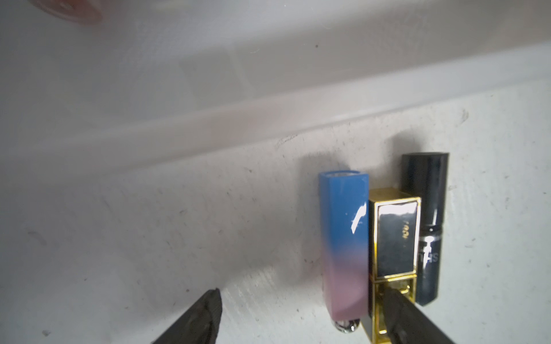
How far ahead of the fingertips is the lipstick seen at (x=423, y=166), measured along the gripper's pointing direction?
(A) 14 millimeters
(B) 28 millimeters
B
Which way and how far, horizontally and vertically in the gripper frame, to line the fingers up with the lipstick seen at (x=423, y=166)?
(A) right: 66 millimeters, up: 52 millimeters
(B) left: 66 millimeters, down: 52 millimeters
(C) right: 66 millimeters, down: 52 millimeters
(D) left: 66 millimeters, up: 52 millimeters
A
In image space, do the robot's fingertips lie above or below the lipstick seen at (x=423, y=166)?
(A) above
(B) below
B
